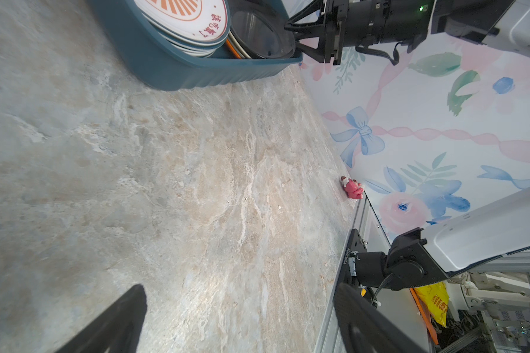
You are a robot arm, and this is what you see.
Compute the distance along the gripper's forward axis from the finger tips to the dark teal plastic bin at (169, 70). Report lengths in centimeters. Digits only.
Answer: 14.8
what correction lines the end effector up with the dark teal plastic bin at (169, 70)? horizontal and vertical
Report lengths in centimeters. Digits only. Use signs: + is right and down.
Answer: -6.9, -9.0
